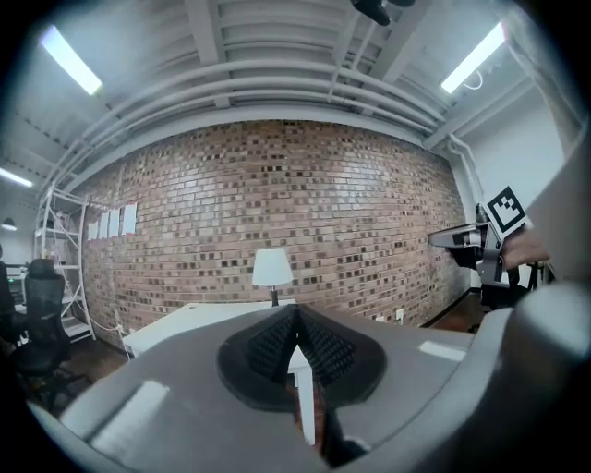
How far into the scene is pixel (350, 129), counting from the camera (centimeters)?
124.7
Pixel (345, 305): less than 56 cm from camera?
no
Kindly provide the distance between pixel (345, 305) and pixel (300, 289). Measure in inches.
15.7
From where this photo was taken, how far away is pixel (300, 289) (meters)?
0.977
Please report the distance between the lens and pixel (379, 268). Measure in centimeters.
108.0
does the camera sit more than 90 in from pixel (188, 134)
no
